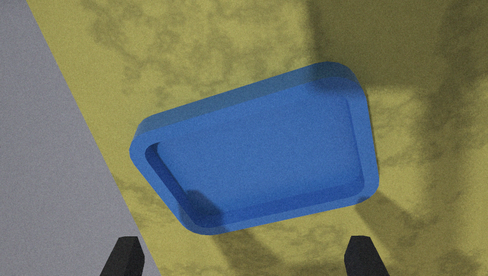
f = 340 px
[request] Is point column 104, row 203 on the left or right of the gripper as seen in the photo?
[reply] Going by the photo, left.
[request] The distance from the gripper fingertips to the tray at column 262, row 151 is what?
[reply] It measures 4.1 cm.
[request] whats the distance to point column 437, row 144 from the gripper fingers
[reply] It measures 9.2 cm.
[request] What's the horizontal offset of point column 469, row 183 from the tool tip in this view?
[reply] Probably 10.6 cm right.
